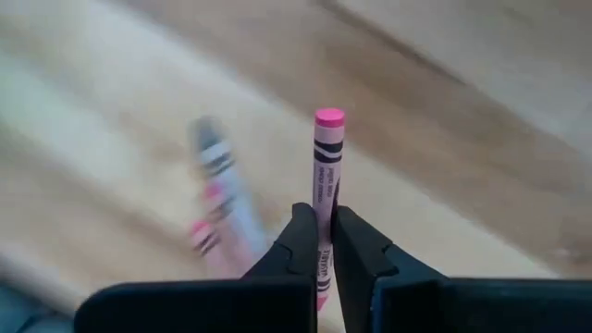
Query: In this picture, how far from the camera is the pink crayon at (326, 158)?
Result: 9.1 cm
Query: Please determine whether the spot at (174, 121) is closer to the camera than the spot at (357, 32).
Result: no
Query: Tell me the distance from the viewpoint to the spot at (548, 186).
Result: 11.7 cm
